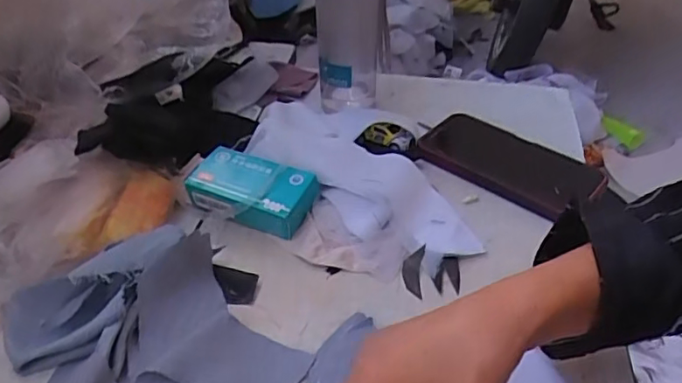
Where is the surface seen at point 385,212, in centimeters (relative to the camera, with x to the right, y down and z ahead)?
(3.7, 1.7, 47.7)

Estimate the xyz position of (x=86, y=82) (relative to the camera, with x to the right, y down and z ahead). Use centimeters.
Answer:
(-21.8, -9.3, 49.2)

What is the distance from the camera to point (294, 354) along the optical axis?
39.7 cm

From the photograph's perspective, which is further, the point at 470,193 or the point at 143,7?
the point at 143,7

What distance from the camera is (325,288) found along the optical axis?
44.4 cm

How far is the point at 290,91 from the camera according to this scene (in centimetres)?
67.3

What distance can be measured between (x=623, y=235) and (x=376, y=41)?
17.22 inches

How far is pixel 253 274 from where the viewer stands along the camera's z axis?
0.45m

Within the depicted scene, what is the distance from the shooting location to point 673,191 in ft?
1.19

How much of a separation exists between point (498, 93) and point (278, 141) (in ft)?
0.95

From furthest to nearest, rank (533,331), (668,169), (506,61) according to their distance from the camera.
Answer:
(506,61) → (668,169) → (533,331)

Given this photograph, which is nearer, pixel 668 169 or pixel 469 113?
pixel 469 113

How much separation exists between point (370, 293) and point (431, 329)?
153mm

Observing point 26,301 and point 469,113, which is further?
point 469,113

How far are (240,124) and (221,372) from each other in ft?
1.03

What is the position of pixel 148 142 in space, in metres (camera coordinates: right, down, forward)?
(-0.167, -0.043, 0.498)

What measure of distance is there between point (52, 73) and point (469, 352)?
424 mm

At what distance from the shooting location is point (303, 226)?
1.602ft

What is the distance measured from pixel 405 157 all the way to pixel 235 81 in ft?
0.78

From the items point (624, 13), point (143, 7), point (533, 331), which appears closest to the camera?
point (533, 331)

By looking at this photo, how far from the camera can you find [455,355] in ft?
0.89

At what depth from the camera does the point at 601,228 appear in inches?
12.80

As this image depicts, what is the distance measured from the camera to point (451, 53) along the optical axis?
1.70 metres
